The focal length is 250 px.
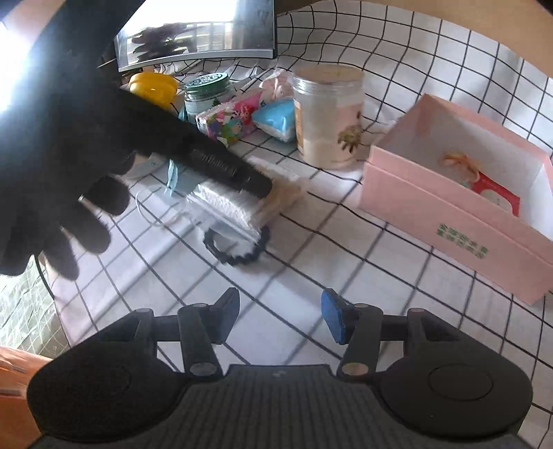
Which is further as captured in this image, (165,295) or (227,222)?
(227,222)

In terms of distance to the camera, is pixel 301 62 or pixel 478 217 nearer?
pixel 478 217

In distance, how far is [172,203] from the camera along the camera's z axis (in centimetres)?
26.0

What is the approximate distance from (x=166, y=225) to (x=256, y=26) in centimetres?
32.7

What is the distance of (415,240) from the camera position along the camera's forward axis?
202 mm

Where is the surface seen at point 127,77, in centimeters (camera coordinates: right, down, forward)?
(-59.8, -60.6, 73.9)

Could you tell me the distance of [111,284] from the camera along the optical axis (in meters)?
0.20

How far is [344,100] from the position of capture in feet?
0.69

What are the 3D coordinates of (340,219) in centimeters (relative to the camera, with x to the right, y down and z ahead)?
(5.2, -1.3, 22.4)

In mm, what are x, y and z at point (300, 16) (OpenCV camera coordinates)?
(36, -414, 362)

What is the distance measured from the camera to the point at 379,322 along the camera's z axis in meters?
0.08

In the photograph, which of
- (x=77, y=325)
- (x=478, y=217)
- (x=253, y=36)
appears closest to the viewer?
(x=478, y=217)

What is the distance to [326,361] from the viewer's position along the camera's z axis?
5.93 inches

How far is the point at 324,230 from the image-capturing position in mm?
218

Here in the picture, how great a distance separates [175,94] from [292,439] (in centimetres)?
45.4

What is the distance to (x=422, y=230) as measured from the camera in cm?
19.3

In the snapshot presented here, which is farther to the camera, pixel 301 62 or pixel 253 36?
pixel 301 62

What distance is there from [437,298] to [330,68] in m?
0.24

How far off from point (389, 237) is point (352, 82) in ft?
0.47

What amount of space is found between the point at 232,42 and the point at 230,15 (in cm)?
5.3

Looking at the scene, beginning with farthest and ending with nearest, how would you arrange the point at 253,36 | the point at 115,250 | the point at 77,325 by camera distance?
the point at 253,36 → the point at 115,250 → the point at 77,325

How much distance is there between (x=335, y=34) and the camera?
34.9cm

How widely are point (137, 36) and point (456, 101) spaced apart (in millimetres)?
798
